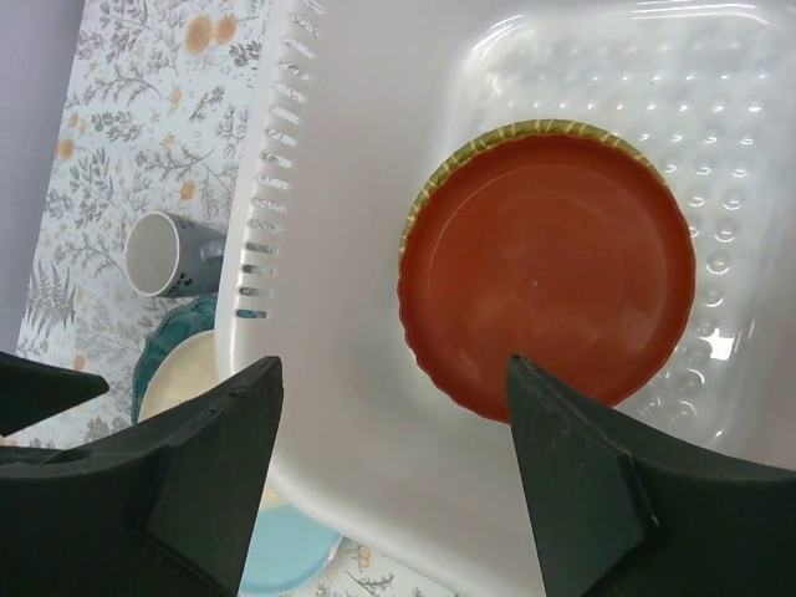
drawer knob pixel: No drawer knob in this image.
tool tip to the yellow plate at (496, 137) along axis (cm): 20.6
